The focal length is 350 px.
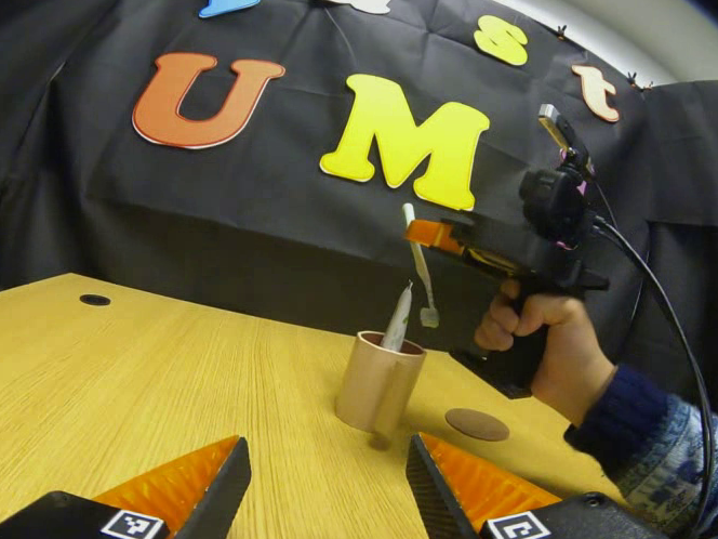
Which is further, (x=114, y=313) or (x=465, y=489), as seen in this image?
(x=114, y=313)

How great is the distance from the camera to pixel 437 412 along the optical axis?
0.392 meters

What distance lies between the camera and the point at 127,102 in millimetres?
544

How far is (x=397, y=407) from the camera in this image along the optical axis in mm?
298

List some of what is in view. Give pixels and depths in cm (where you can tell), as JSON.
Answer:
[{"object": "desktop", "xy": [61, 391], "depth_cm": 19.4}, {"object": "cup", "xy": [379, 379], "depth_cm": 30.5}, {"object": "toothbrush", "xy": [421, 267]}]

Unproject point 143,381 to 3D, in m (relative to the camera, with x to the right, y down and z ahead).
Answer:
(-0.210, 0.120, 0.273)

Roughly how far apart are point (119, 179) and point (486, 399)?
0.809 metres

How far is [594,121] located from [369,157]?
2.603 feet

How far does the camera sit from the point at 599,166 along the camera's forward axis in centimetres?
79.4

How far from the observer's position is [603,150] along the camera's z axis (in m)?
0.801

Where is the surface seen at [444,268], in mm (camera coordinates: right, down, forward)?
(190, -4, 750)

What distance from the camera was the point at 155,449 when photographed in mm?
183

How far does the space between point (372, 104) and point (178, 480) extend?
79.3cm

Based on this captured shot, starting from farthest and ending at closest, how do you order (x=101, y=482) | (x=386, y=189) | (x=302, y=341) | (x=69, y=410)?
1. (x=386, y=189)
2. (x=302, y=341)
3. (x=69, y=410)
4. (x=101, y=482)

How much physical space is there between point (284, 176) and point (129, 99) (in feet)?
1.402

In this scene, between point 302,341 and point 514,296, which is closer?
point 514,296

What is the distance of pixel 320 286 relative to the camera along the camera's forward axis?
27.02 inches

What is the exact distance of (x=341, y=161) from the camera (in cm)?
68.2
